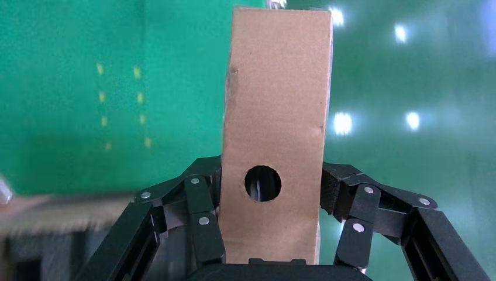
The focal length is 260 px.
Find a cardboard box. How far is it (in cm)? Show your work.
Pixel: (281, 40)
Edge pixels: (224, 133), (324, 140)
Size in pixels = sqrt((324 - 224)**2 + (140 - 133)**2) = 100 px
True size ~ 4.8 cm
Depth = focal length * true size / size in pixels = 260 * 4.8 / 100 = 12.5 cm
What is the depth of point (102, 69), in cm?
51.0
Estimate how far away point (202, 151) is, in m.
0.57
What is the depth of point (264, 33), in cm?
12.3
